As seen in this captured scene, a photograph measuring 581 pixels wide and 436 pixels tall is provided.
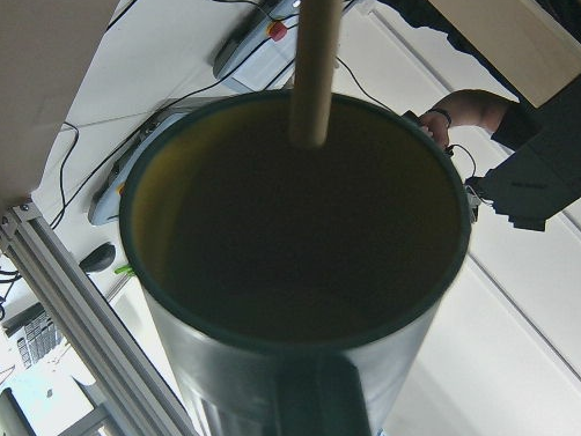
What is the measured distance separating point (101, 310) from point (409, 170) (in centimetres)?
50.7

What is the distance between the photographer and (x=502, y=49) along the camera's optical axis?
2.794ft

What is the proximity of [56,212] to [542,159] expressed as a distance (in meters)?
0.82

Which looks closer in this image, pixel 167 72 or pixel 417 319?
pixel 417 319

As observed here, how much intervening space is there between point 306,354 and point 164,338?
35mm

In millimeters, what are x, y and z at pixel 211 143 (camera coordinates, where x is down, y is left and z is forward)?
(-20, 21, 143)

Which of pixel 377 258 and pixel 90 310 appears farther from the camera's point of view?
pixel 90 310

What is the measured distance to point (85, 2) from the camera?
0.41m

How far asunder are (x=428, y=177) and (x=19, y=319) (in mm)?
1319

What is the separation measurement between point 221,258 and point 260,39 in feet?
2.42

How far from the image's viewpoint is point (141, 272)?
10.8cm

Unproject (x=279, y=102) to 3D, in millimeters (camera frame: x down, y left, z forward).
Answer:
(-30, 3, 139)

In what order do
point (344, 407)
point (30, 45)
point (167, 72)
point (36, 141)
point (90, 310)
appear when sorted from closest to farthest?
point (344, 407) → point (30, 45) → point (36, 141) → point (90, 310) → point (167, 72)

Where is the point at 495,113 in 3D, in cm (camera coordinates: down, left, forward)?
(-26.3, -51.7, 136.4)

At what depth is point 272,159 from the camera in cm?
15.2

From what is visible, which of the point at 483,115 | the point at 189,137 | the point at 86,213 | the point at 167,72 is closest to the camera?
the point at 189,137

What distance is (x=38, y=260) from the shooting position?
585mm

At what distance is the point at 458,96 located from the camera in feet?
4.41

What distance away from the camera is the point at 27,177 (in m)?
0.57

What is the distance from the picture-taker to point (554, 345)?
2.30m

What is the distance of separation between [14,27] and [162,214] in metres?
0.33

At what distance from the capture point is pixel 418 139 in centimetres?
13.2

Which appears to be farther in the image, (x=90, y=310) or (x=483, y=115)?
(x=483, y=115)
